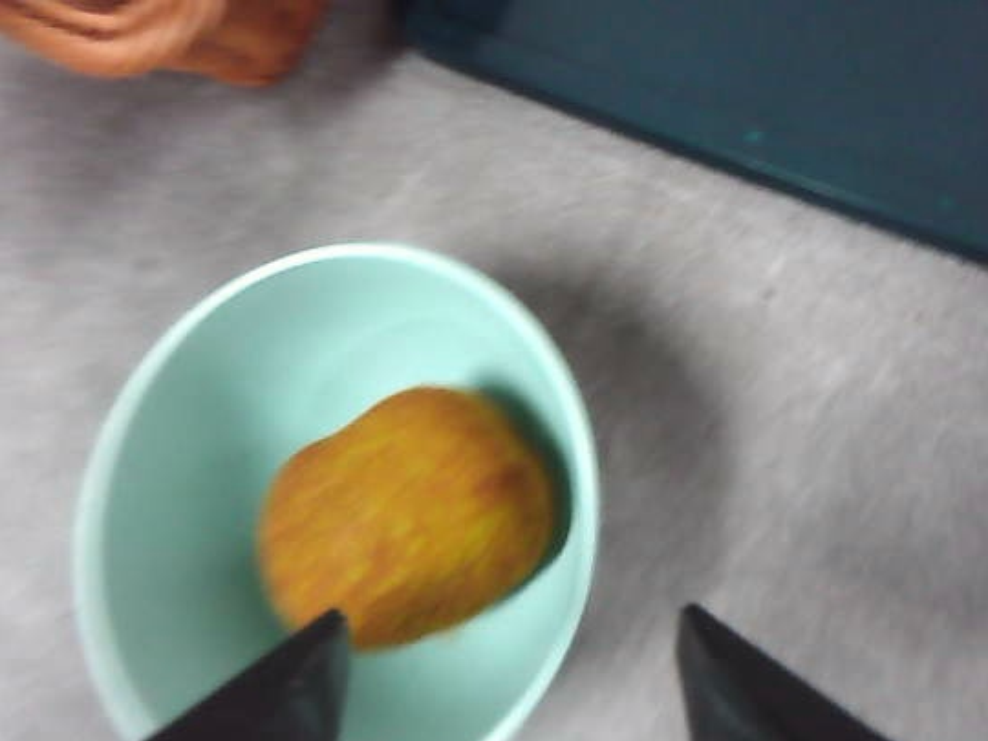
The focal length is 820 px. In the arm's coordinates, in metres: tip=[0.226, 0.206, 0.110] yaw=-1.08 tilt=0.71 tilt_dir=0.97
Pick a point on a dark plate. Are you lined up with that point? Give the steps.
Dark plate: pixel (824, 110)
Going straight down, the gripper lands at: (575, 637)
Error right in the image ≈ 0.051 m
Error up in the image ≈ 0.130 m
Image right, in the arm's axes = (cos(yaw), sin(yaw)) = (cos(-1.08), sin(-1.08)) = (0.471, -0.882)
Image up, in the arm's axes = (-sin(yaw), cos(yaw)) = (0.882, 0.471)
Move = error right · image right + error up · image up = 0.051 · (0.471, -0.882) + 0.130 · (0.882, 0.471) = (0.139, 0.016) m
Target = tip + move = (0.226, 0.206) + (0.139, 0.016) = (0.365, 0.222) m
Length of the move = √(0.139² + 0.016²) = 0.140 m
Lined up (within 0.02 m)? 0.140 ≥ 0.02, so no
